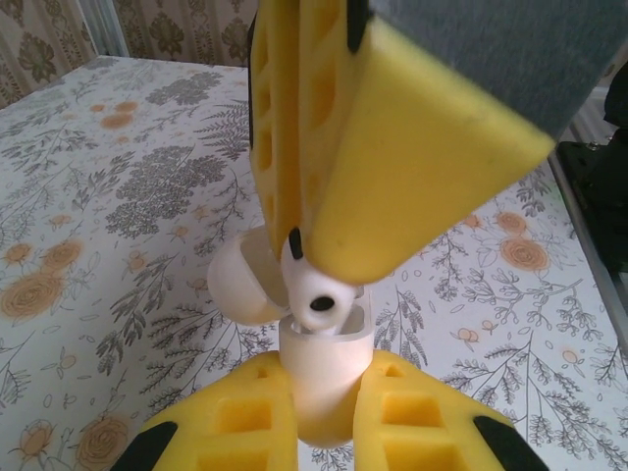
What is the depth value of the white charging case at pixel (316, 368)? In centimeters, please. A rough figure will do.
It's 8 centimetres away.
What is the depth value of pixel (287, 232)? In centimeters, please. A rough figure will do.
It's 8 centimetres away.
What is the depth value of pixel (162, 197)? In centimeters, please. A rough figure will do.
It's 38 centimetres away.
